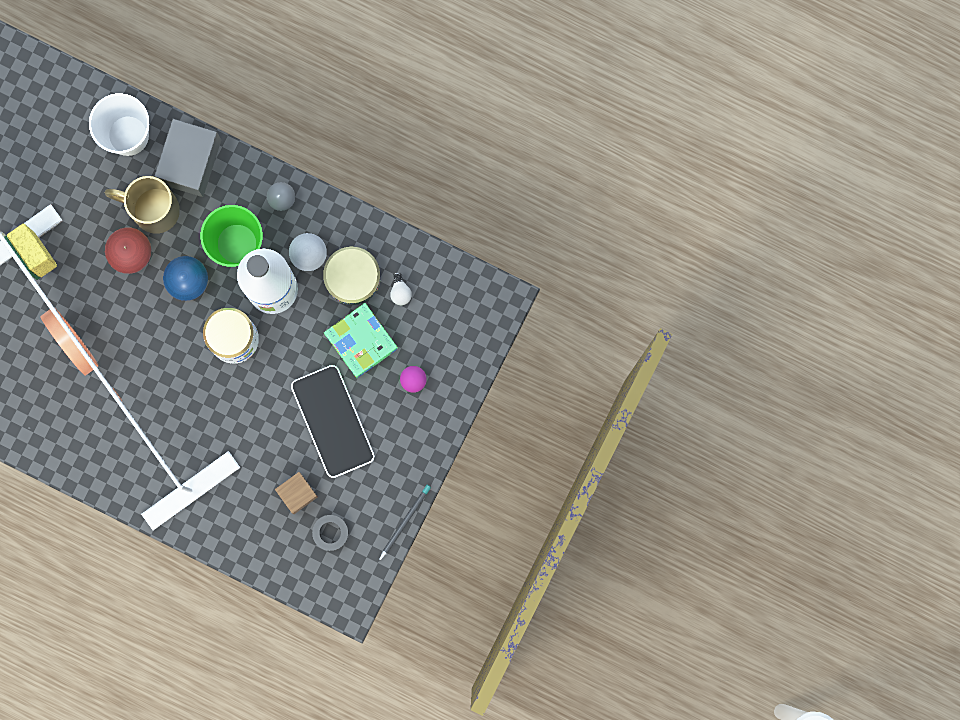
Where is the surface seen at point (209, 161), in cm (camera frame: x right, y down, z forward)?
(-40.3, -29.6, 426.2)

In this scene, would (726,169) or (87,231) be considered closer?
(87,231)

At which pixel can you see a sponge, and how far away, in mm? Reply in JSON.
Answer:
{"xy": [30, 251], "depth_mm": 4164}

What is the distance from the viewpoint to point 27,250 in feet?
13.662

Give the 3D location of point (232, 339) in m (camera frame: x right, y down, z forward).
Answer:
(-0.362, -0.030, 4.186)

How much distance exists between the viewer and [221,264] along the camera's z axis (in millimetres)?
4205

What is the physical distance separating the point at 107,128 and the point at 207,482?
1.817 feet

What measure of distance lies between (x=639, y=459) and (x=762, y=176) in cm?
55.9

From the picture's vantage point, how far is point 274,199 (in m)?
4.274

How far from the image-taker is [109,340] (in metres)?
4.296

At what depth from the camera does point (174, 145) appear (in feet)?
13.923

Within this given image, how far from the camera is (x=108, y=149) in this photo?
4.207m

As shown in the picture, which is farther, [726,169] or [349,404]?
[726,169]

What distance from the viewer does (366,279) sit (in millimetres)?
4269

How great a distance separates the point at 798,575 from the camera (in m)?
5.116

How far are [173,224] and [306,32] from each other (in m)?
0.988

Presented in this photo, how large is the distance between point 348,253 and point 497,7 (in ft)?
3.515

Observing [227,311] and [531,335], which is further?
[531,335]
